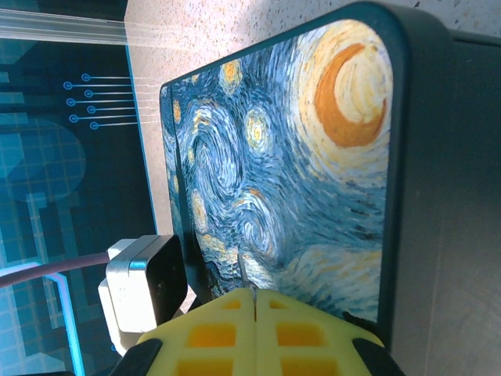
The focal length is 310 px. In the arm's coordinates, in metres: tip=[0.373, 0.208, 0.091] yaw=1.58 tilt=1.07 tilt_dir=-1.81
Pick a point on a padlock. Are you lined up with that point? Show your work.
Padlock: at (145, 282)
Going straight down, the gripper lands at: (283, 295)
Error right in the image ≈ -0.073 m
Error up in the image ≈ -0.023 m, after correcting for the viewing angle (in raw pixels, the point is above the landing spot)
Image right, in the arm's axes = (cos(yaw), sin(yaw)) = (cos(1.58), sin(1.58)) = (-0.009, 1.000)
Image up, in the arm's axes = (-sin(yaw), cos(yaw)) = (-1.000, -0.009)
Move = error right × image right + error up × image up = -0.073 × (-0.009, 1.000) + (-0.023) × (-1.000, -0.009) = (0.024, -0.073) m
Target = tip + move = (0.373, 0.208) + (0.024, -0.073) = (0.397, 0.135) m
Length of the move = √(0.024² + (-0.073)²) = 0.077 m
Lined up (within 0.02 m)? 0.077 ≥ 0.02, so no
